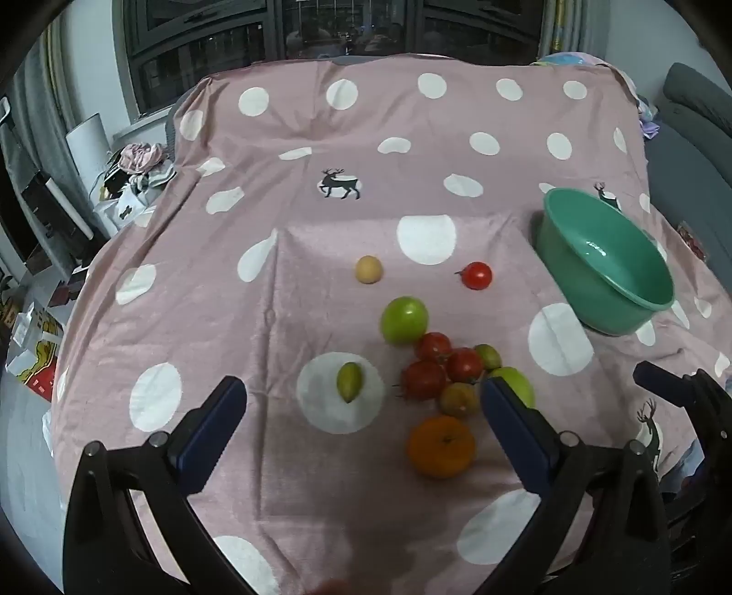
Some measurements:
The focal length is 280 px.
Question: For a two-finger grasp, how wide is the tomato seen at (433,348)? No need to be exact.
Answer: 29 millimeters

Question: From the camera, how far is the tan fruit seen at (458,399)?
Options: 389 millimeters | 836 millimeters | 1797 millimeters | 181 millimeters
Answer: 181 millimeters

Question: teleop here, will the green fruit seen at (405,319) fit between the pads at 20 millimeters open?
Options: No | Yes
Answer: No

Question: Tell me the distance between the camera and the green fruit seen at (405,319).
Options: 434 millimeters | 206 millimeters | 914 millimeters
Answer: 206 millimeters

